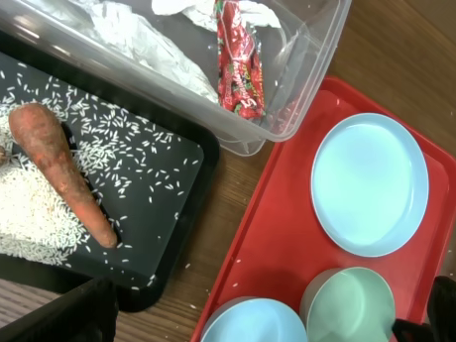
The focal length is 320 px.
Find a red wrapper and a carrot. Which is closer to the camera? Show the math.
Red wrapper: pixel (240, 87), depth ~ 35.8 cm
Carrot: pixel (35, 127), depth ~ 27.0 cm
Compare the depths: 27.0 < 35.8
Closer: carrot
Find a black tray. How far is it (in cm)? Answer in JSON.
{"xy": [161, 236], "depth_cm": 33.6}
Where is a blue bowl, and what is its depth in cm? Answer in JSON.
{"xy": [253, 327], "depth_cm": 36.6}
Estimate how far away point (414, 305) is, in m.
0.457
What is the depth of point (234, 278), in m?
0.364
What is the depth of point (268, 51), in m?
0.382
